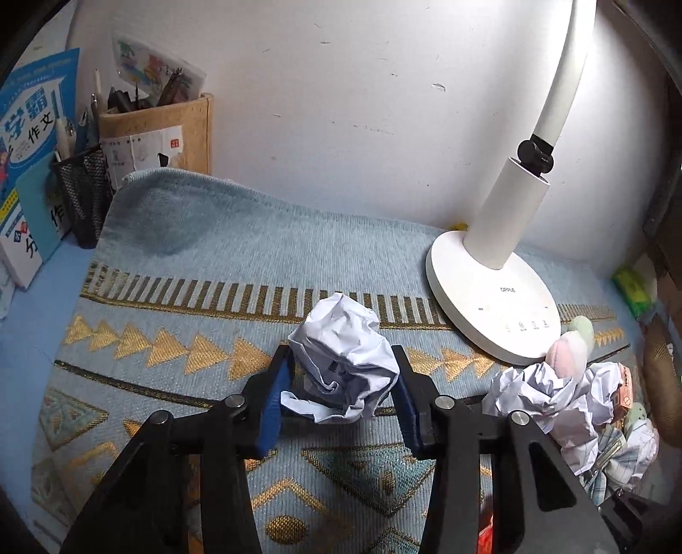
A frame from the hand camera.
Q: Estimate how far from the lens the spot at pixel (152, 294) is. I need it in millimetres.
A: 150 millimetres or so.
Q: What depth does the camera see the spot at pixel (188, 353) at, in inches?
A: That's 5.1 inches.
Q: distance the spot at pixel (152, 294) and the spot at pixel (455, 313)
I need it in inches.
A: Roughly 8.5 inches.
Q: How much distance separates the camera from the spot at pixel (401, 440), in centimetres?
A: Estimated at 11.9 centimetres.
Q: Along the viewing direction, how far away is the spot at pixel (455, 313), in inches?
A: It's 6.8 inches away.
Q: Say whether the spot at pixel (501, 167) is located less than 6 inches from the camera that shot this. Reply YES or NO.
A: NO
